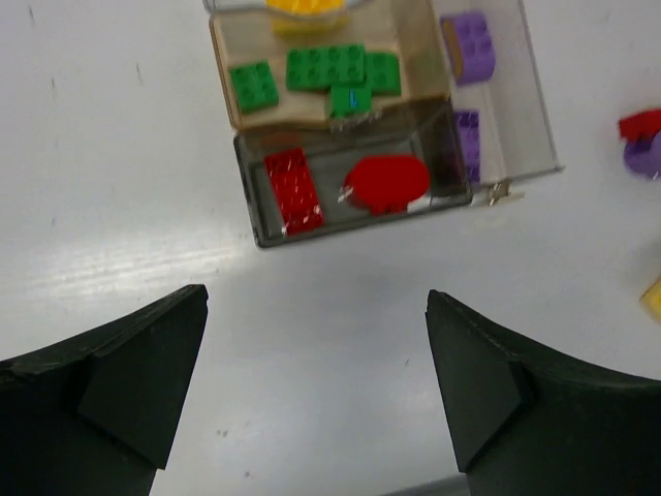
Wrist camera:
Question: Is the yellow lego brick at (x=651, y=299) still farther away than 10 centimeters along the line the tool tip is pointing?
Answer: yep

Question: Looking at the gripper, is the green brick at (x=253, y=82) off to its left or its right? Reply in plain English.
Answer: The green brick at (x=253, y=82)? left.

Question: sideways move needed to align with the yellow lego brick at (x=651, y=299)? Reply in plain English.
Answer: Probably 31.4 centimeters to the right.

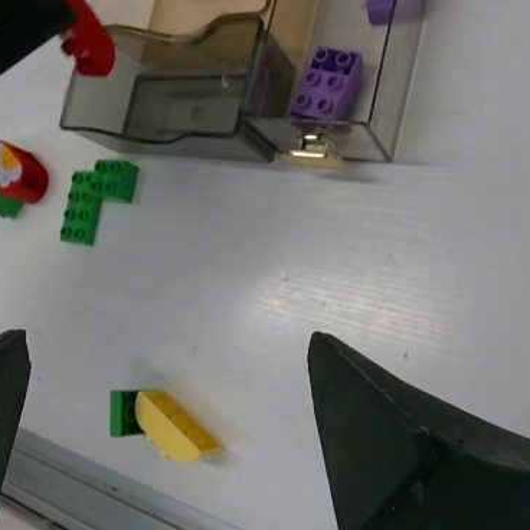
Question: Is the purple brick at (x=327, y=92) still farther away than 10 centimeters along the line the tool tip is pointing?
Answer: yep

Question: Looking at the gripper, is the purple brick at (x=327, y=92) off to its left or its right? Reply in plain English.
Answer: The purple brick at (x=327, y=92)? right.

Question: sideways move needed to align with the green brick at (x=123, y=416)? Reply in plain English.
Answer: Probably 4.0 centimeters to the left.

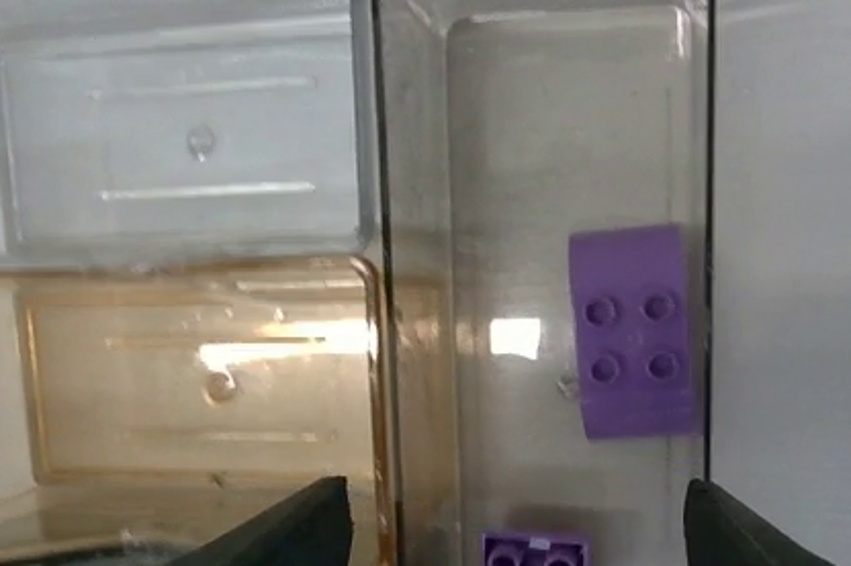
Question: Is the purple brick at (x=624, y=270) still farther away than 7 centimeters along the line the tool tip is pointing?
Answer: yep

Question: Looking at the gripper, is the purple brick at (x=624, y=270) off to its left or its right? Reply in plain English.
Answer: The purple brick at (x=624, y=270)? right.

